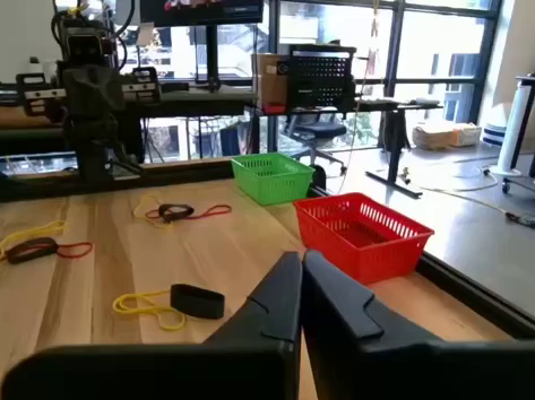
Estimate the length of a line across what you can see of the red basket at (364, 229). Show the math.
True size: about 16.6 cm
Opposite edges: (294, 203), (414, 265)
Apparent size = sqrt((414 - 294)^2 + (265 - 203)^2) = 135 px
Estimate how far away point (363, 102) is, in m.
2.800
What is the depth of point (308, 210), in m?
0.504
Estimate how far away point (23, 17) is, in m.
2.536
